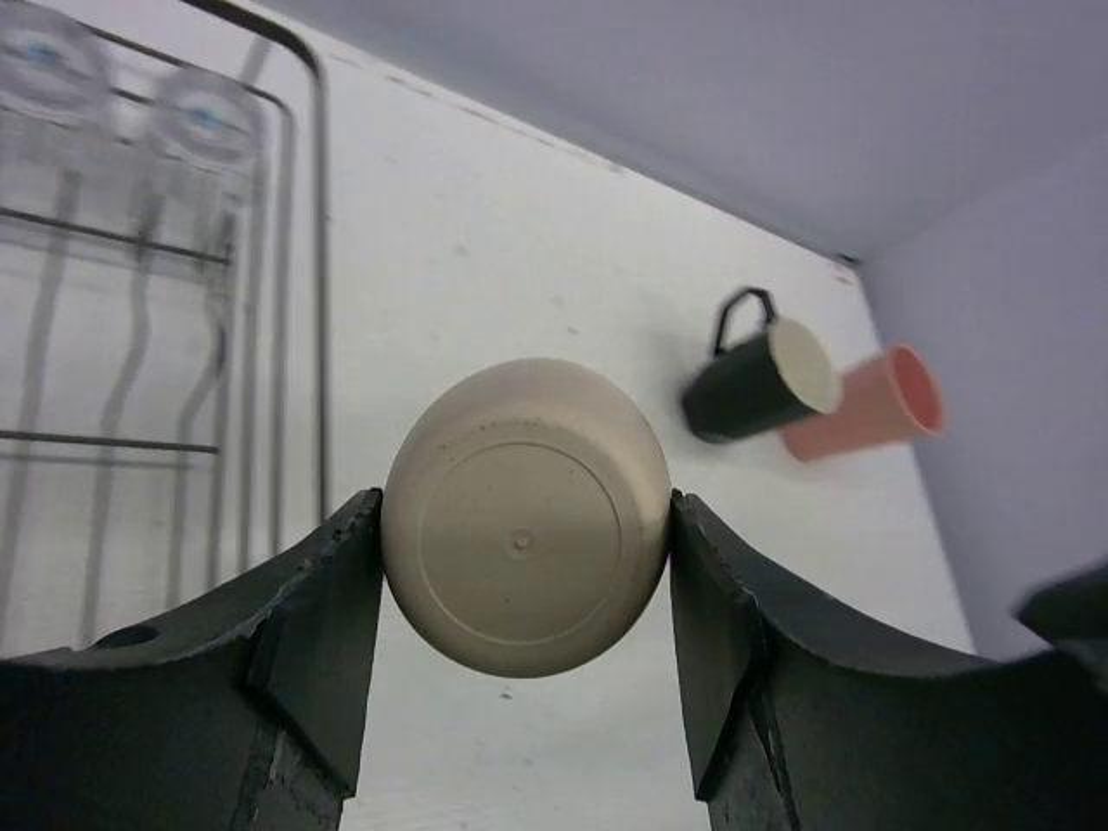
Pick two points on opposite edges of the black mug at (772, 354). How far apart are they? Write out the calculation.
Physical span ≈ 10.2 cm
Opposite edges: (696, 378), (817, 341)
Apparent span = √((817 − 696)² + (378 − 341)²) = 127 px
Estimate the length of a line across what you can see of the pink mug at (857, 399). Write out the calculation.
Physical span ≈ 7.3 cm
Opposite edges: (852, 370), (867, 446)
Apparent span = √((867 − 852)² + (446 − 370)²) = 77 px
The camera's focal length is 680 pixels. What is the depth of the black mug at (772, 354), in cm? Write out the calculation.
Depth = focal length × physical span ÷ apparent span = 680 × 10.2 ÷ 127 = 54.6 cm
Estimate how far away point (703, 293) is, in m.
0.671
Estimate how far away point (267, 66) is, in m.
0.451
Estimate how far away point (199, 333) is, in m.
0.363
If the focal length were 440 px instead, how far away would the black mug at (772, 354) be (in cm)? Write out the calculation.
Depth = focal length × physical span ÷ apparent span = 440 × 10.2 ÷ 127 = 35.3 cm
